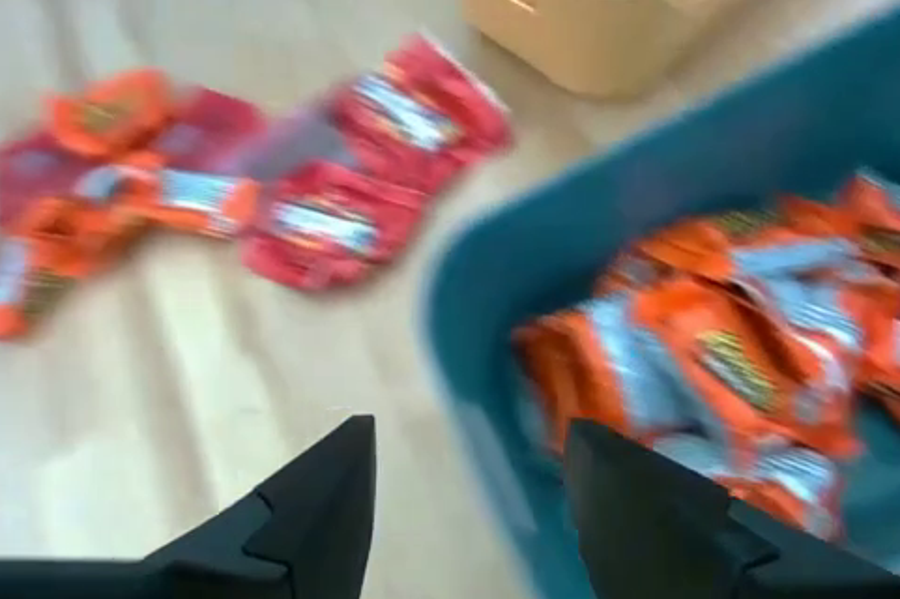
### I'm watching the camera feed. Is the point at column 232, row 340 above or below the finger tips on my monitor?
Above

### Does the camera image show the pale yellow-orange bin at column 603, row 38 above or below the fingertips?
Above

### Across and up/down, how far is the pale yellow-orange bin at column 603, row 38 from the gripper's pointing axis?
65 mm right and 81 mm up

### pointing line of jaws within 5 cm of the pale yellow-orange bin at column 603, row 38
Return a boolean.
False

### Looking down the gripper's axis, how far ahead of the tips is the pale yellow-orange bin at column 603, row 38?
175 mm

